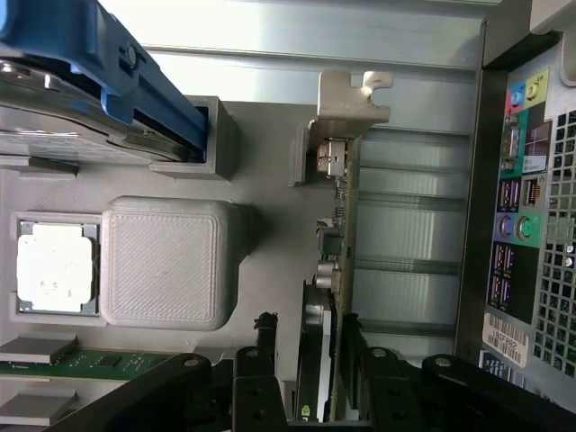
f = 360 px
(1) What's the camera's distance to the memory stick at (90, 364) (centimeters)?
Solution: 20.0
(2) Is it the case that the square processor chip at (56, 267) lies farther from the camera than the hard drive at (63, 126)? Answer yes or no.
Solution: Yes.
(3) Distance from camera to the grey printed holder at (162, 261): does it exceed 4 centimeters? Answer yes or no.
Solution: Yes.
